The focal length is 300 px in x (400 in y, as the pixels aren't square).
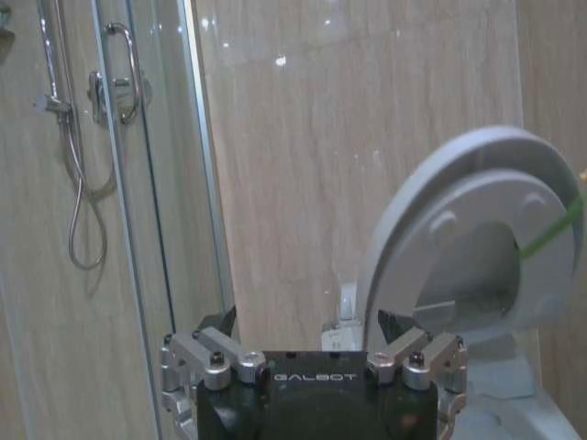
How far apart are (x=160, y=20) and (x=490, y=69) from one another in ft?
3.671

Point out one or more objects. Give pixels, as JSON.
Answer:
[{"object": "lid", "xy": [477, 202]}]

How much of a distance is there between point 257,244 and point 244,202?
12.6cm

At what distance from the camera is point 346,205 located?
1.071 metres

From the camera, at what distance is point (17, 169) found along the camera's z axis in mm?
1157

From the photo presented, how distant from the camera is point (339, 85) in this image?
3.416ft

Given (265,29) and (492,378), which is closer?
(492,378)

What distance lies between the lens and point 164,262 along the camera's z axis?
30.12 inches

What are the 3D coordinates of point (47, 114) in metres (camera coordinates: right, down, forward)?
(-0.945, -0.315, 1.140)

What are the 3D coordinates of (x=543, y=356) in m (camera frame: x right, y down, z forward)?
(0.887, 0.354, 1.032)

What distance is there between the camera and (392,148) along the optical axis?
1.048 m

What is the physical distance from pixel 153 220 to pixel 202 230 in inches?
10.40

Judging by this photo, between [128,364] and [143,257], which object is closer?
[143,257]

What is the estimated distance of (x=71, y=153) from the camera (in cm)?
112.2

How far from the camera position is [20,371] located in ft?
3.837

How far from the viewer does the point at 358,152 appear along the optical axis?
1055 millimetres

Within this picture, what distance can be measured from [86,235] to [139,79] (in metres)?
0.688

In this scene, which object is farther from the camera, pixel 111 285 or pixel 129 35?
pixel 111 285
